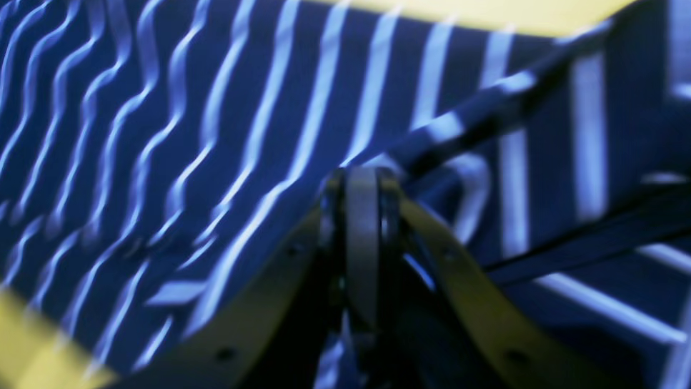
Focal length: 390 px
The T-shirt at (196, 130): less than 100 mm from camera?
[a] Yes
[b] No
b
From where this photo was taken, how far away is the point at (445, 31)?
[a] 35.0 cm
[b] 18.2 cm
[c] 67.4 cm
b
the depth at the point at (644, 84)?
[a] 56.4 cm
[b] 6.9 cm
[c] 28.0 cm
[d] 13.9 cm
d
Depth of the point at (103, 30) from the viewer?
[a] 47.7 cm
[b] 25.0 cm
b
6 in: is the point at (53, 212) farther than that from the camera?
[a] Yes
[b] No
a
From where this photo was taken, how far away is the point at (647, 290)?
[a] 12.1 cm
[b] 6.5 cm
a
